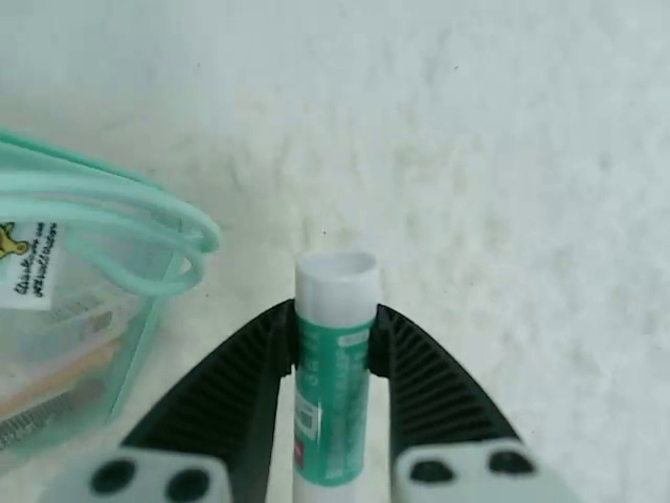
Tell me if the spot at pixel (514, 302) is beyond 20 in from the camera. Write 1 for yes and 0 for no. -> 0
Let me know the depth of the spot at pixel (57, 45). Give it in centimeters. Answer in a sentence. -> The spot at pixel (57, 45) lies at roughly 26.4 cm from the camera.
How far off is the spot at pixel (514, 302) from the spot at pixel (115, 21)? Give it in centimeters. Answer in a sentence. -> The Euclidean distance from the spot at pixel (115, 21) to the spot at pixel (514, 302) measures 25.6 cm.
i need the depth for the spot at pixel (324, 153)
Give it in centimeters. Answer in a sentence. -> From the lens, the spot at pixel (324, 153) is about 23.9 cm away.
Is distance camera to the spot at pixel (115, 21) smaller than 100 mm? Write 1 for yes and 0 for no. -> 0
